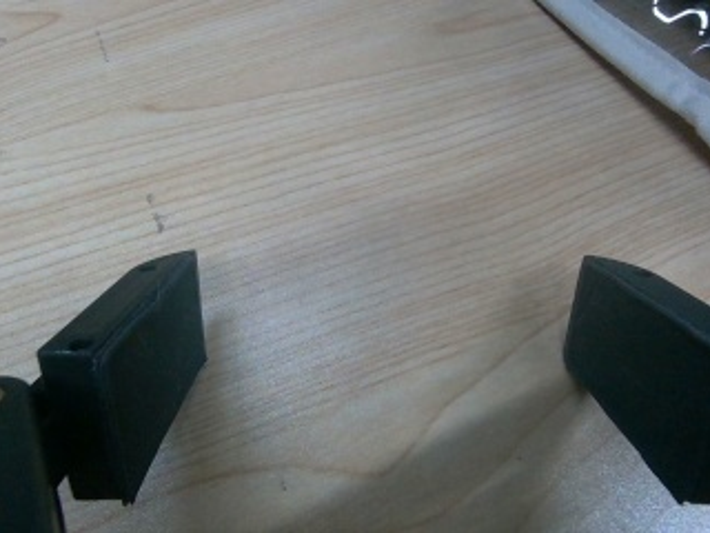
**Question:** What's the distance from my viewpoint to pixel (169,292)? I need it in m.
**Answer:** 0.078 meters

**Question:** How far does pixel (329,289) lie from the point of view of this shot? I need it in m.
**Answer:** 0.109 meters

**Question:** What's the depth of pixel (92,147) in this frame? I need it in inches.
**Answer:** 4.9 inches

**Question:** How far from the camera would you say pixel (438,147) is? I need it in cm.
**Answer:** 12.9 centimeters

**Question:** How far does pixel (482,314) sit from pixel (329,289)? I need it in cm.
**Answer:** 3.5 centimeters

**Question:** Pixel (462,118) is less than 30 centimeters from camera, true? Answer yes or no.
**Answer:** Yes

